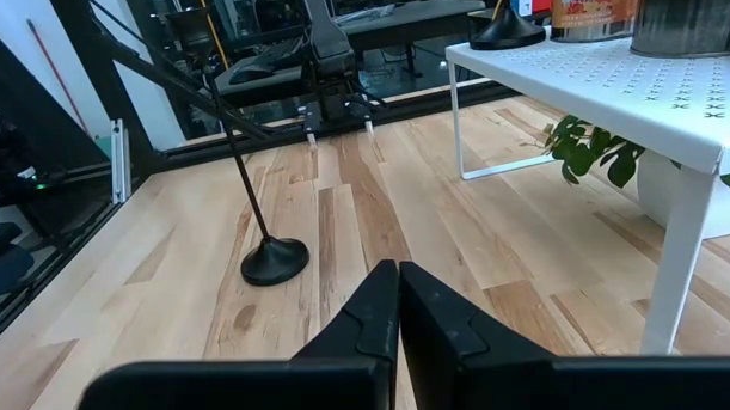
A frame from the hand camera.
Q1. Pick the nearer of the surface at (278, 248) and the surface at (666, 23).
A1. Going with the surface at (666, 23).

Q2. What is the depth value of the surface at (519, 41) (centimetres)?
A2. 34.5 cm.

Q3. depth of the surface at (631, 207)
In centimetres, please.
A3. It's roughly 37.7 cm from the lens.

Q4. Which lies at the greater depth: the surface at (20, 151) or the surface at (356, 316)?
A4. The surface at (20, 151), it's more distant.

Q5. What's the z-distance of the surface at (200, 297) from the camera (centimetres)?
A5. Its depth is about 37.4 cm.

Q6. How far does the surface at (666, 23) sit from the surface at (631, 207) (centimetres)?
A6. I'd say 19.3 cm.

